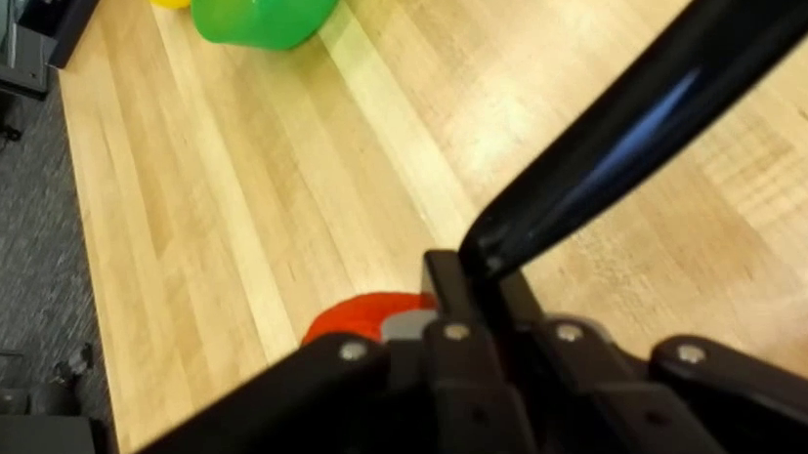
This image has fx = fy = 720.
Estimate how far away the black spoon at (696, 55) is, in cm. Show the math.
Actual span ~ 1.4 cm
Opposite edges: (667, 27), (741, 98)
Span in pixels = sqrt((741 - 667)**2 + (98 - 27)**2) = 103 px
Depth = focal length * actual span / span in pixels = 720 * 1.4 / 103 = 9.8 cm
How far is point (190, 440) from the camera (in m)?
0.096
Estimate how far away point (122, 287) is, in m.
0.571
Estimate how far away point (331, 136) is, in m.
0.413
